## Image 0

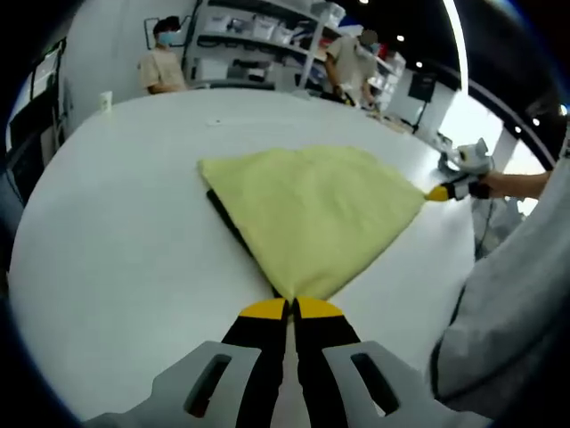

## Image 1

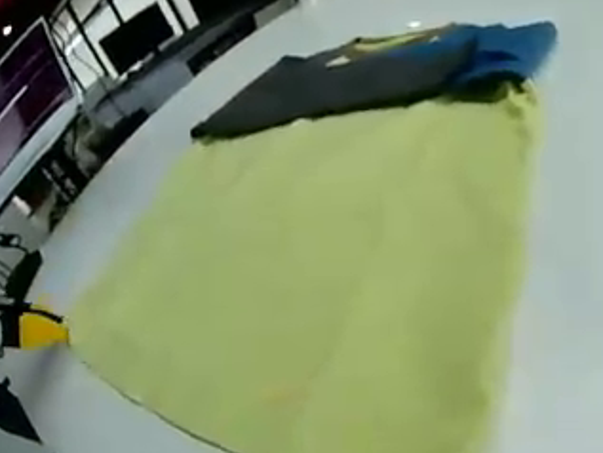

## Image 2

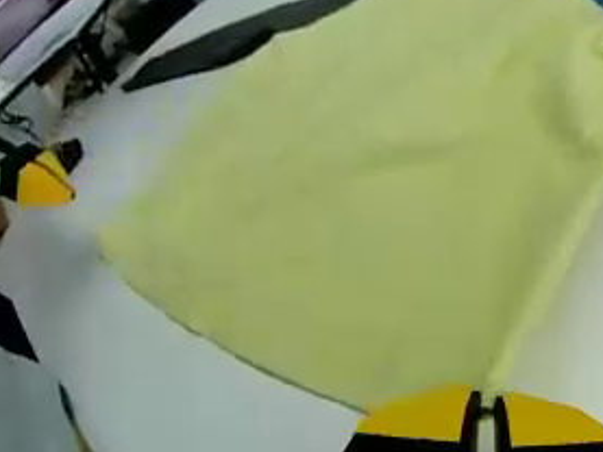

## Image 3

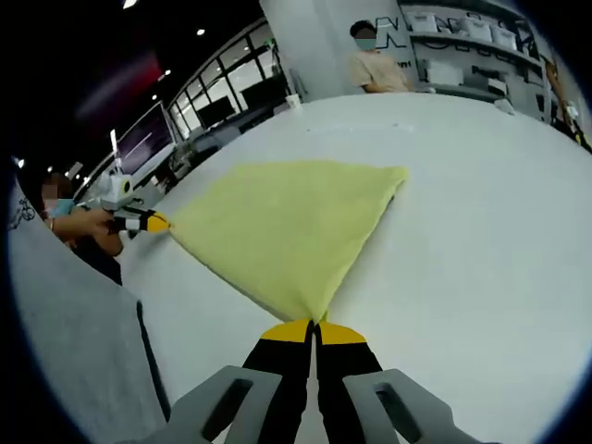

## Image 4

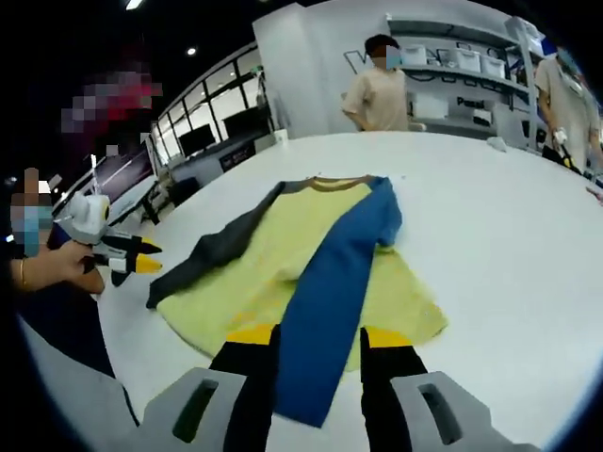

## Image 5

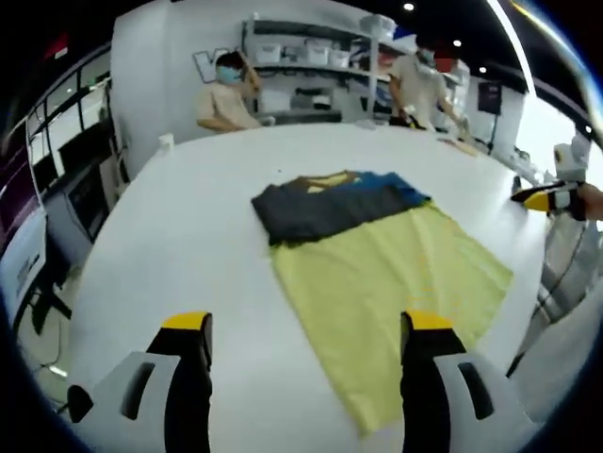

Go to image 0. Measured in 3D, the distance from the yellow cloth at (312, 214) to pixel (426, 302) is 0.177m.
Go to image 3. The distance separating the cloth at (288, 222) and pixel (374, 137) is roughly 0.264m.
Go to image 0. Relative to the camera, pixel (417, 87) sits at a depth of 1.443m.
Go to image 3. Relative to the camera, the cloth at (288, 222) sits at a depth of 0.211m.
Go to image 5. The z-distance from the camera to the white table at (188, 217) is 0.338m.
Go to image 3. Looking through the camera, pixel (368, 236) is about 0.168m away.
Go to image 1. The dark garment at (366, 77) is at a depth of 0.359m.
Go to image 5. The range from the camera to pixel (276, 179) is 0.455m.
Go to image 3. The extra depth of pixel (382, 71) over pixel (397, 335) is 0.954m.
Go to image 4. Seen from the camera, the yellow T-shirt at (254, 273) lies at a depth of 0.257m.
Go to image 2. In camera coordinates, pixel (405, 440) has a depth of 0.085m.
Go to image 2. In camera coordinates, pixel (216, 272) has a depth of 0.275m.
